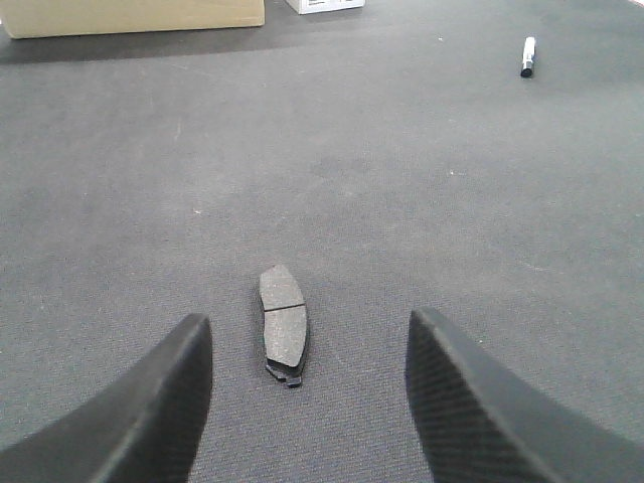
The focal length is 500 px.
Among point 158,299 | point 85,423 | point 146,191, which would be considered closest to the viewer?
point 85,423

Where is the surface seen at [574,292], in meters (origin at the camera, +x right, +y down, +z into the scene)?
(0.218, 0.059, 0.416)

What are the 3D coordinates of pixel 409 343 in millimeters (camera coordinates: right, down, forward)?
(24, 29, 120)

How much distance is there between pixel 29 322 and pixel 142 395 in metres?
0.378

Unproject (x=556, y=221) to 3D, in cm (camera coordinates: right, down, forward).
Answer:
(23.8, 0.0, 48.5)

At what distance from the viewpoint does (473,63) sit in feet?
2.588

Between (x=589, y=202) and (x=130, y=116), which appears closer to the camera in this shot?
(x=589, y=202)

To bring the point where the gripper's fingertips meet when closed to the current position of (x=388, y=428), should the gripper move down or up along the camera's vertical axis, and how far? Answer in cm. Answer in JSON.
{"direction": "down", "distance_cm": 10.5}

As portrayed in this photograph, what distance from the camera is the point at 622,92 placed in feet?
2.301

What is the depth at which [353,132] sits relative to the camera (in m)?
0.628

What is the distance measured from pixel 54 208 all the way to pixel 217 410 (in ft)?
0.983

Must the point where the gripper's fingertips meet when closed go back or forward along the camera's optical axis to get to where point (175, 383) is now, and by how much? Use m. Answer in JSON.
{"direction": "back", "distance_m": 0.031}

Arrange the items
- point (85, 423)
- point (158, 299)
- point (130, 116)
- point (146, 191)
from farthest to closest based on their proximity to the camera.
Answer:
1. point (130, 116)
2. point (146, 191)
3. point (158, 299)
4. point (85, 423)

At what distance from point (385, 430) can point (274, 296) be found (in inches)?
5.16

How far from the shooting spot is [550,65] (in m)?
0.777

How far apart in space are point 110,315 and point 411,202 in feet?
0.989

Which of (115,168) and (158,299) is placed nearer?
(158,299)

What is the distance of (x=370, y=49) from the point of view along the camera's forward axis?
842 millimetres

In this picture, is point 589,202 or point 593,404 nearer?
point 593,404

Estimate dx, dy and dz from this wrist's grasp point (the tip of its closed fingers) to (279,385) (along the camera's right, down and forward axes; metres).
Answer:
(-0.022, 0.086, 0.233)

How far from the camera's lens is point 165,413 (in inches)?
3.30

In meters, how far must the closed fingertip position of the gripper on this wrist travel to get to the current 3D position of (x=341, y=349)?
0.265

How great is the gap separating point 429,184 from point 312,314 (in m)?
0.218

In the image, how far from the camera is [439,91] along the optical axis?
715 mm

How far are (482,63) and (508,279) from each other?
47.8 centimetres

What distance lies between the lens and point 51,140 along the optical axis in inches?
24.53

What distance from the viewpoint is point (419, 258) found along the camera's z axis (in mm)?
451
